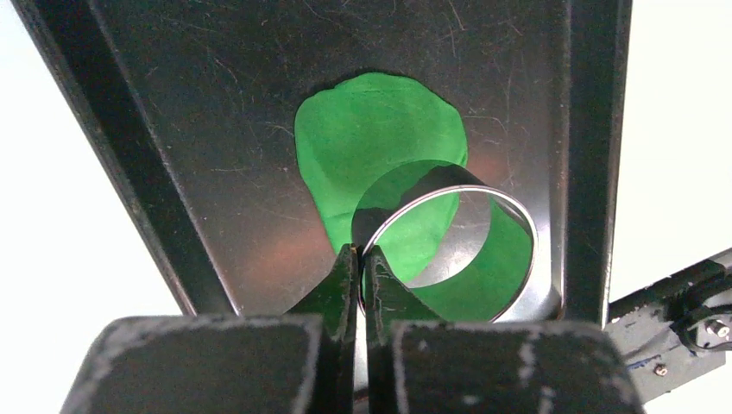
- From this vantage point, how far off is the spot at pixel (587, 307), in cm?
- Estimated at 25.3 cm.
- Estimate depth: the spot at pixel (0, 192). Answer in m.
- 0.163 m from the camera.
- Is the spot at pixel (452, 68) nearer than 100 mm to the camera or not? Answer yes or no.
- No.
